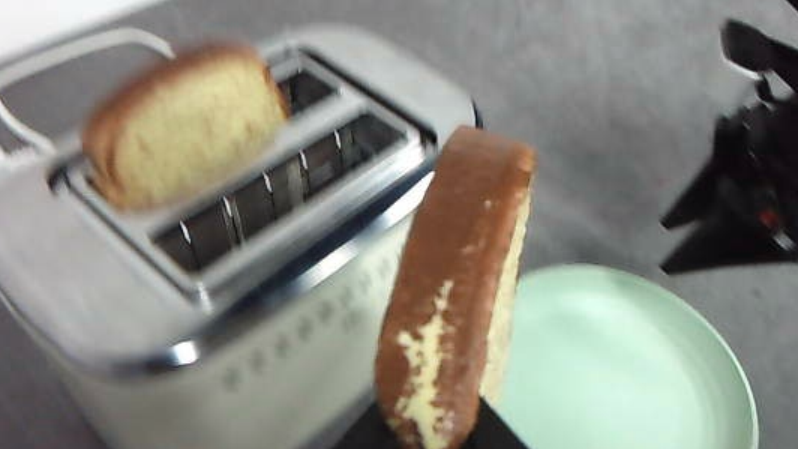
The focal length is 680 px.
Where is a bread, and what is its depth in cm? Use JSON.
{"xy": [189, 119], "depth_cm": 33.7}
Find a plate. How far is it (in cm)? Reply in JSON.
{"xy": [626, 392], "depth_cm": 48.6}
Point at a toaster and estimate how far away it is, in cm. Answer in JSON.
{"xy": [206, 325], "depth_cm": 28.6}
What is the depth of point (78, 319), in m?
0.284
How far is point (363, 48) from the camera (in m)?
0.416
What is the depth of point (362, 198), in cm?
33.8
